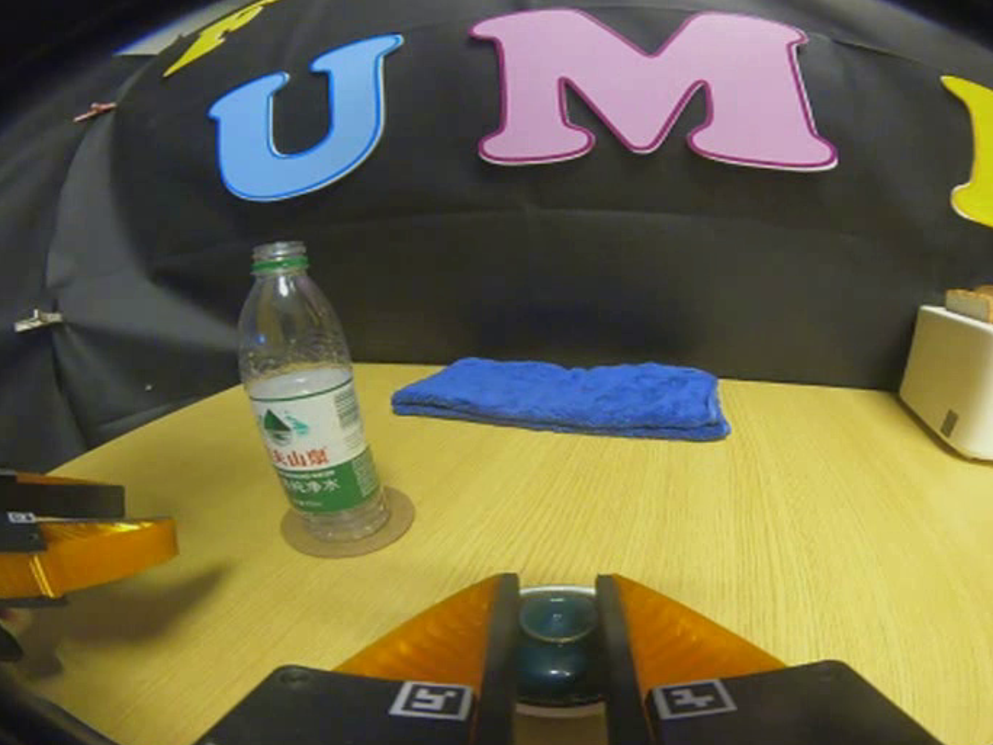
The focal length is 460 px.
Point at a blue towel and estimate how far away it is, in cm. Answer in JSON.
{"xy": [632, 398], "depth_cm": 49.3}
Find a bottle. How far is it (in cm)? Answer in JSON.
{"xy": [296, 357], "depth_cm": 21.6}
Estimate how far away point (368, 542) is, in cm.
28.5
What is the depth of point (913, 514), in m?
0.278
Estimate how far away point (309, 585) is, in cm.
23.9
